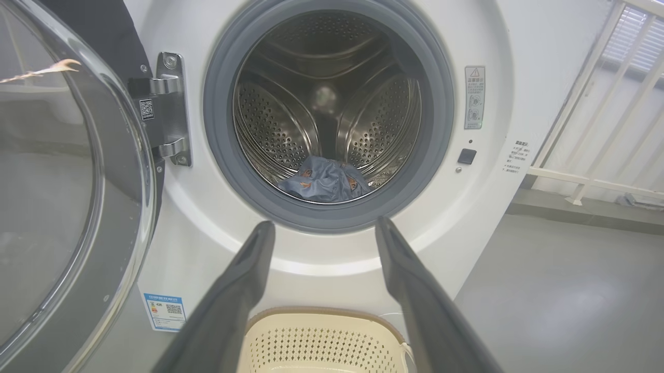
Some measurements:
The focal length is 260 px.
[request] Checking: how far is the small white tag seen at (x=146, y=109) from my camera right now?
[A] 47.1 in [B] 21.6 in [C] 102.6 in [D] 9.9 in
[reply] D
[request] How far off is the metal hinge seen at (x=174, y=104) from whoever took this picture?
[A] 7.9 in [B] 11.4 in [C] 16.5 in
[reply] B
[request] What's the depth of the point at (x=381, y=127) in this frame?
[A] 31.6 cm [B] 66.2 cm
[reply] B
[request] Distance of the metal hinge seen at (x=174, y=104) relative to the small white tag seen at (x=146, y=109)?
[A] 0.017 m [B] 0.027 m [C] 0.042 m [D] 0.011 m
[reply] C
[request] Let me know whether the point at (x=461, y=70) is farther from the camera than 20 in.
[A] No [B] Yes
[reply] A
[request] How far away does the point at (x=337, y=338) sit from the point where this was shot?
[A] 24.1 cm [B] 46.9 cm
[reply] B
